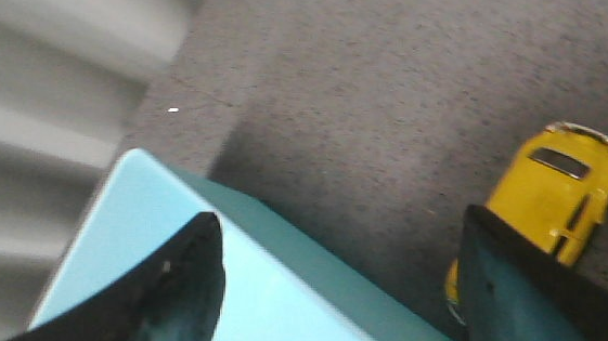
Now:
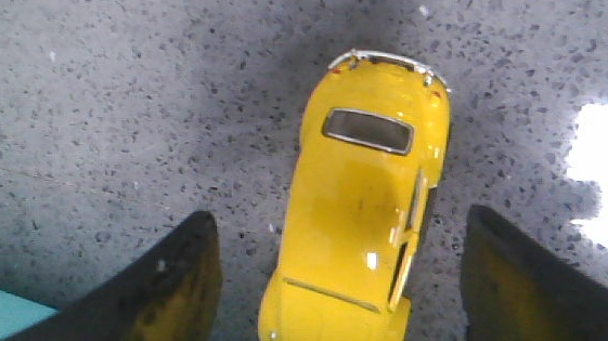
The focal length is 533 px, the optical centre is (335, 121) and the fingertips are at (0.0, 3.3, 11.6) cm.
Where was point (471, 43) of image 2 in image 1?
out of view
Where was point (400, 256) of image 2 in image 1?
[559, 243]
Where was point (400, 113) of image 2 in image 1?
[585, 158]
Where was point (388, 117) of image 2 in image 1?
[576, 158]
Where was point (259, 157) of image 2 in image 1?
[478, 180]
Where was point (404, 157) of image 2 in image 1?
[579, 181]
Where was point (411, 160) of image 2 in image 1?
[583, 181]
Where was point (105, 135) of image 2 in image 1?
[386, 147]
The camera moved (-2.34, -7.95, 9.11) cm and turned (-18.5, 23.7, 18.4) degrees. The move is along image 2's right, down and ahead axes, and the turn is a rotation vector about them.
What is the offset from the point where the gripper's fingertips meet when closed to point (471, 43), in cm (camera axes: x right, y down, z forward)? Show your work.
In image 1: out of view, so can't triangulate
Estimated depth: about 17.2 cm
Right of the camera = (x - centre x) * depth / focal length = (471 - 335) * 17.2 / 533 = 4.4 cm
Down from the camera = (y - centre y) * depth / focal length = (43 - 121) * 17.2 / 533 = -2.5 cm
From the fingertips = (right, down, depth) - fingertips = (4.4, -2.5, 17.2) - (0.0, 3.3, 11.6) = (4.4, -5.8, 5.6) cm
Between the fingers? no
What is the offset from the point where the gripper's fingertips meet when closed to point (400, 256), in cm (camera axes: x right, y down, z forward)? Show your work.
In image 1: (559, 243)
Lens distortion: small
With the camera's turn undone = (559, 243) rotated by (18.5, -23.7, -18.4) degrees = (325, 30)
Parallax in y = 30 - 256 = -226 px
Pixels from centre = 30 - 121 = -91 px
Depth = (focal length * move down - pixels from centre * move ahead) / parallax = (533 * (-7.95) - (-91) * 9.11) / (-226) = (-4237.35 - (-829.01)) / (-226) = -3408.34 / (-226) = 15.1 cm
Right of the camera = (x - centre x) * depth / focal length = (400 - 335) * 15.1 / 533 = 1.8 cm
Down from the camera = (y - centre y) * depth / focal length = (256 - 121) * 15.1 / 533 = 3.8 cm
From the fingertips = (right, down, depth) - fingertips = (1.8, 3.8, 15.1) - (0.0, 3.3, 11.6) = (1.8, 0.5, 3.5) cm
Between the fingers? no
